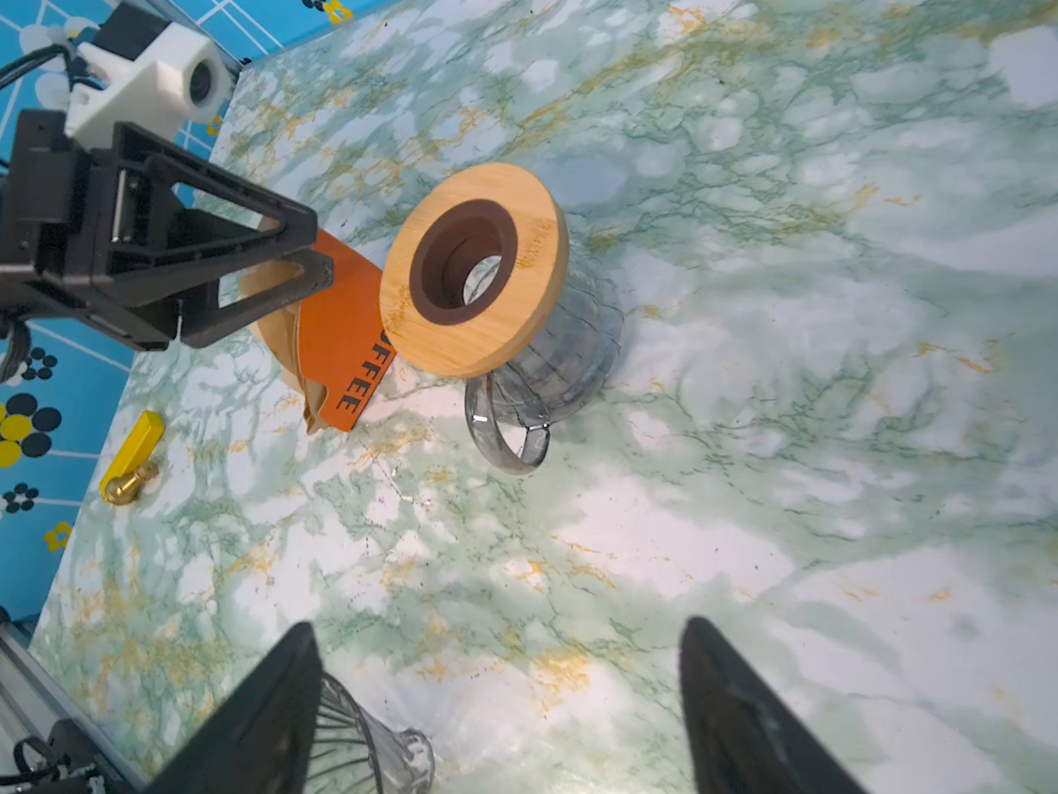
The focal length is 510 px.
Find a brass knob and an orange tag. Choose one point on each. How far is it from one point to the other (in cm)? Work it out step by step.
Brass knob: pixel (121, 492), depth ~ 50.9 cm
Orange tag: pixel (346, 352), depth ~ 35.0 cm
Difference across the image ~ 30.2 cm
Depth difference = 50.9 - 35.0 = 15.9 cm
Straight-line distance = sqrt(difference across the image**2 + depth difference**2) = sqrt(30.2**2 + 15.9**2) = 34.1 cm
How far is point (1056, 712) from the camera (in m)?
0.177
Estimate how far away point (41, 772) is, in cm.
42.9
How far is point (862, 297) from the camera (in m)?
0.247
